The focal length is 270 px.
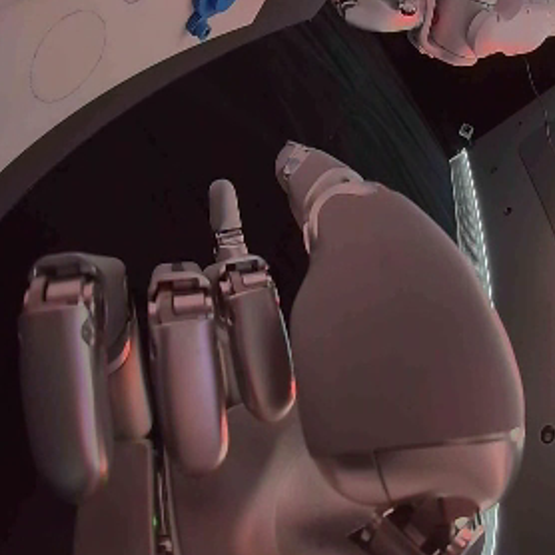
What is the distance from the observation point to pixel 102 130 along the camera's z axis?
0.250m

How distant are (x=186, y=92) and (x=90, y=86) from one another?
19.4cm

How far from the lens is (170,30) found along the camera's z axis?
201 mm

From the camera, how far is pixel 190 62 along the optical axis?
326 mm

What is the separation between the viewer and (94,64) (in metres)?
0.155

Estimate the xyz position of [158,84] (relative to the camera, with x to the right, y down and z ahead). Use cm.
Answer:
(-16.2, -19.8, 29.9)

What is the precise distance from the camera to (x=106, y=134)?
0.253 meters

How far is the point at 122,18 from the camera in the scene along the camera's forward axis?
0.467 ft

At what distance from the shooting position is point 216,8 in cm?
20.1

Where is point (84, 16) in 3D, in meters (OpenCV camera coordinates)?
(-0.128, -0.127, 0.113)

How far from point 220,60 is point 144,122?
189 millimetres

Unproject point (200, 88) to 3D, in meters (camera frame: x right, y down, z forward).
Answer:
(-0.122, -0.226, 0.359)

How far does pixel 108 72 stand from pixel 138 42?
0.033 meters

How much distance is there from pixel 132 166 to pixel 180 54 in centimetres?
13.4

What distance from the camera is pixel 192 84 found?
1.144ft

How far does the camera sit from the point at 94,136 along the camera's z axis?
9.59 inches
